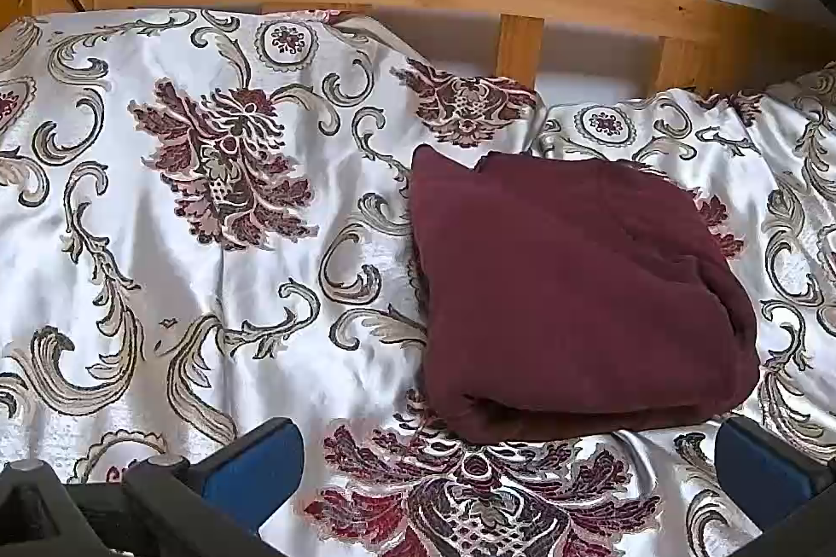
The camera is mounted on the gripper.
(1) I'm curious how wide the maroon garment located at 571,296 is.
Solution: 19.7 cm
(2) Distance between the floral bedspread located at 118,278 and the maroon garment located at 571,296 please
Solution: 27.9 cm
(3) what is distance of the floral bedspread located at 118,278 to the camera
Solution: 32.9 cm
